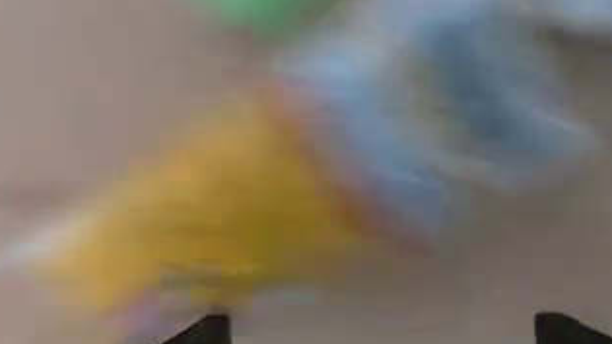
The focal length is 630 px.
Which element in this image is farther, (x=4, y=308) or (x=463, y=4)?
(x=4, y=308)

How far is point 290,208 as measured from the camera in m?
0.12

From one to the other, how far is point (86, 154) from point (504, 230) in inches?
3.29

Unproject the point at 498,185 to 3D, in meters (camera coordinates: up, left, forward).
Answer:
(-0.003, -0.036, 0.119)

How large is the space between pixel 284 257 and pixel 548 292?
2.08 inches

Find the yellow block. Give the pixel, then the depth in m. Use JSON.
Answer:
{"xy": [203, 220], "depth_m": 0.127}

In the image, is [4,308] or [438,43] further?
[4,308]

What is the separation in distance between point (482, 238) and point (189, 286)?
60mm

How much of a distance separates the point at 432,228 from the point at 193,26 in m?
0.06

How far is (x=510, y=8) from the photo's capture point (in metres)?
0.11

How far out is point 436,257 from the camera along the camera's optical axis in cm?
12.3

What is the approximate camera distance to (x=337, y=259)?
12.5 cm

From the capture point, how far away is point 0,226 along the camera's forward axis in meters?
0.13

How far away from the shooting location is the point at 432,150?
0.12 m

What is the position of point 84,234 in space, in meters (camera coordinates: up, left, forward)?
(-0.013, 0.046, 0.131)

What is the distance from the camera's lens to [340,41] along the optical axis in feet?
0.38

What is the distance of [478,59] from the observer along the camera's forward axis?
0.12 meters
